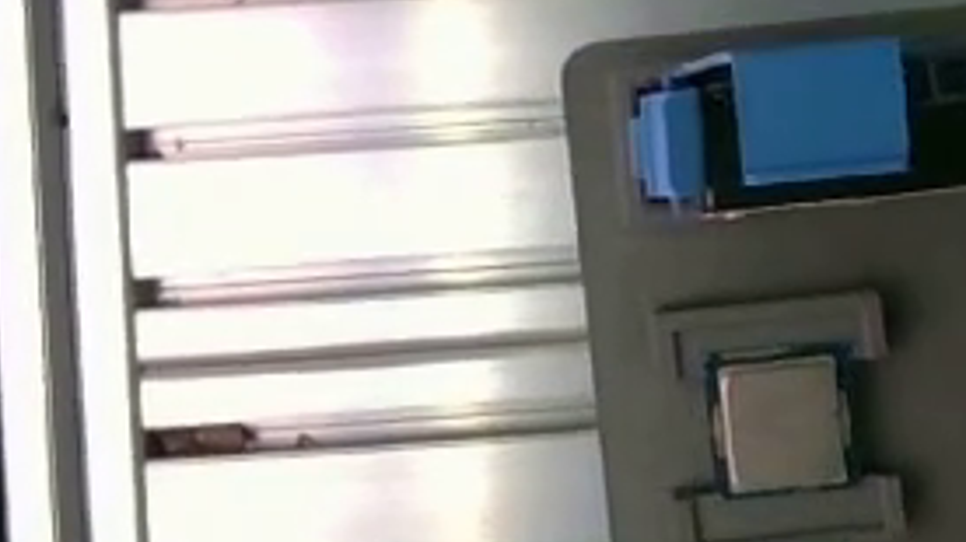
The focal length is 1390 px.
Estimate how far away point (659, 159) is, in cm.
21.1
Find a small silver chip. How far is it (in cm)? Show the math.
Pixel: (778, 410)
Opposite edges: (775, 356), (787, 492)
Apparent size = sqrt((787 - 775)^2 + (492 - 356)^2) = 137 px
Physical size ≈ 3.4 cm
Distance = focal length * physical size / apparent size = 1390 * 3.4 / 137 = 34.5 cm
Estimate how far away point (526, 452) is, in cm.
36.8
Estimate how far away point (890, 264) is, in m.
0.363
